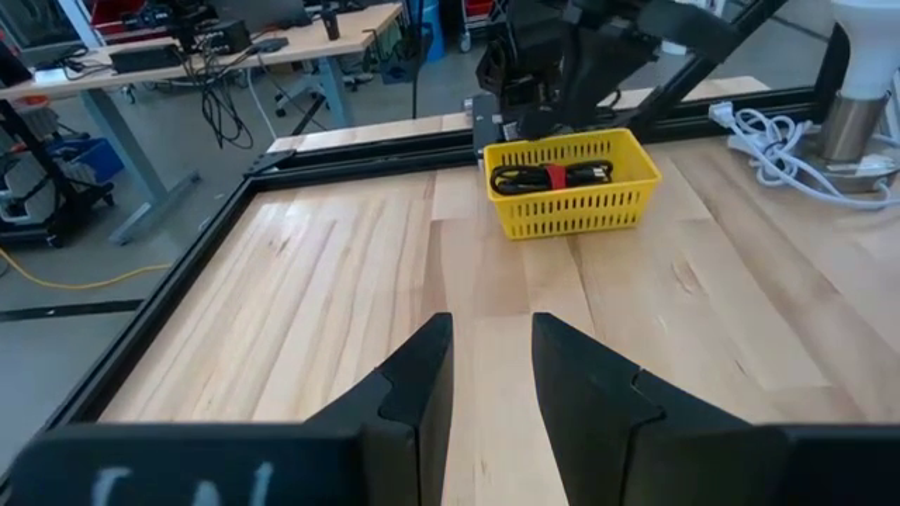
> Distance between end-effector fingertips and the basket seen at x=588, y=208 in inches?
13.1
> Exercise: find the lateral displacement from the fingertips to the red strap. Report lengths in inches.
right 3.3
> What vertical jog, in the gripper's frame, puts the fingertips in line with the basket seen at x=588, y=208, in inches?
down 1.8
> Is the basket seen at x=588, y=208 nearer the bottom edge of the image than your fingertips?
no
